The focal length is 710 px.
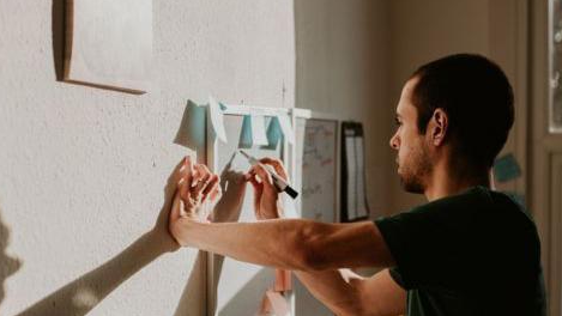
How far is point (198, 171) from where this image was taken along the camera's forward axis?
1.32m

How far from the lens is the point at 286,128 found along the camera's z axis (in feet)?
5.50

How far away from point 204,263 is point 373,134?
1.27 metres

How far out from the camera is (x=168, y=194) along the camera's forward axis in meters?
1.26

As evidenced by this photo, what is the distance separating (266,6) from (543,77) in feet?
4.58

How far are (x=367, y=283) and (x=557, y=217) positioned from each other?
130cm

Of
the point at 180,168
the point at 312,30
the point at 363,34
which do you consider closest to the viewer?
the point at 180,168

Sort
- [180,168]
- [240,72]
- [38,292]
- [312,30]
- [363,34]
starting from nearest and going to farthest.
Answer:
[38,292] → [180,168] → [240,72] → [312,30] → [363,34]

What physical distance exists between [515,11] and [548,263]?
95cm

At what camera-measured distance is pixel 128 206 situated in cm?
115

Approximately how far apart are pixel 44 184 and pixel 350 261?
49cm

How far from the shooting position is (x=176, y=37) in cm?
127

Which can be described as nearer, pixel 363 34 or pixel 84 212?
pixel 84 212

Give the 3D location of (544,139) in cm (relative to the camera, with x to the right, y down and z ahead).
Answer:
(99, -7, 263)

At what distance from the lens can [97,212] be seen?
1.07 metres

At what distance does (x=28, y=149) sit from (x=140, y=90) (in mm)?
267

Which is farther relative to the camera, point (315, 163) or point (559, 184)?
point (559, 184)

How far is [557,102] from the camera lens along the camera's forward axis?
264cm

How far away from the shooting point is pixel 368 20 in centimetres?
248

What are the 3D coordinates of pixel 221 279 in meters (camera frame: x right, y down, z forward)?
(-0.12, 0.25, 1.43)

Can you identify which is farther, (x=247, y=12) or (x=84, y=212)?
(x=247, y=12)

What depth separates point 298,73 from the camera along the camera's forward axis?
6.08 ft

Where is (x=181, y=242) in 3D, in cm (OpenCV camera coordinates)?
(-18, 15, 128)
